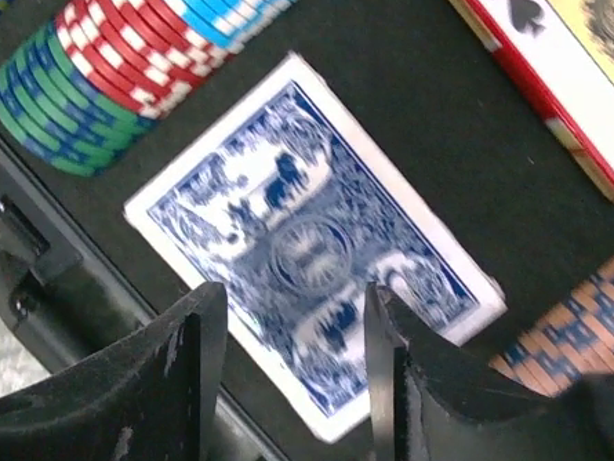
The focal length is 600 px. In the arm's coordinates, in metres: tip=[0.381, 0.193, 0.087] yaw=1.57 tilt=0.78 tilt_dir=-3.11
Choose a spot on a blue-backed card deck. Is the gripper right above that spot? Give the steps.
Blue-backed card deck: pixel (280, 211)
Spot straight below the gripper: (300, 283)
Error right in the image ≈ -0.006 m
Error up in the image ≈ 0.020 m
Image right, in the arm's axes = (cos(yaw), sin(yaw)) = (cos(1.57), sin(1.57)) = (0.001, 1.000)
Image up, in the arm's axes = (-sin(yaw), cos(yaw)) = (-1.000, 0.001)
Move = error right × image right + error up × image up = -0.006 × (0.001, 1.000) + 0.020 × (-1.000, 0.001) = (-0.020, -0.006) m
Target = tip + move = (0.381, 0.193) + (-0.020, -0.006) = (0.361, 0.187) m
Length of the move = √((-0.020)² + (-0.006)²) = 0.021 m
Lined up (within 0.02 m)? 0.021 ≥ 0.02, so no
